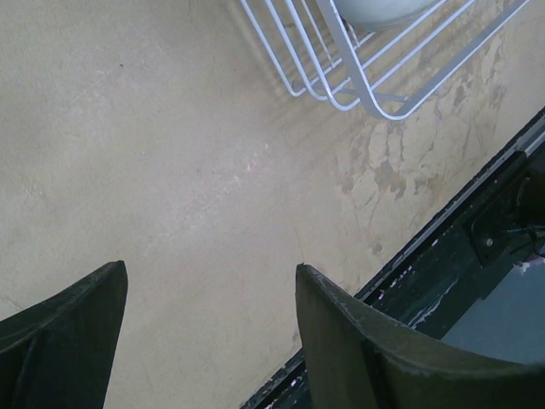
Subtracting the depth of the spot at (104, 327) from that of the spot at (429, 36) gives 28.8 cm.
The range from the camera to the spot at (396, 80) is 39.7 cm.
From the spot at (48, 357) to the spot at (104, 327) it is 3.8 cm.
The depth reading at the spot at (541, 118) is 53.8 cm.
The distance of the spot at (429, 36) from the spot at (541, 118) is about 23.3 cm.
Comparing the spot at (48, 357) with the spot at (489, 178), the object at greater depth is the spot at (489, 178).
